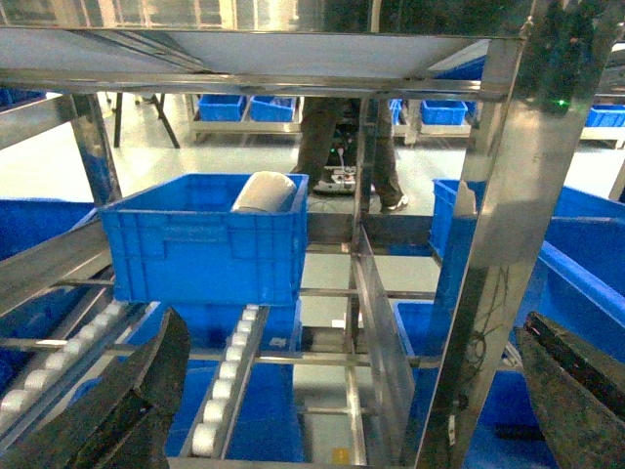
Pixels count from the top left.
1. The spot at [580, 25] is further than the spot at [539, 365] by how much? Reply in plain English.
Roughly 7.1 cm farther from the camera.
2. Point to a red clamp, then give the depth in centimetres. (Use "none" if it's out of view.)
none
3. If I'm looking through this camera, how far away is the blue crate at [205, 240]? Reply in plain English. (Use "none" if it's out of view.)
That's 61.5 cm.
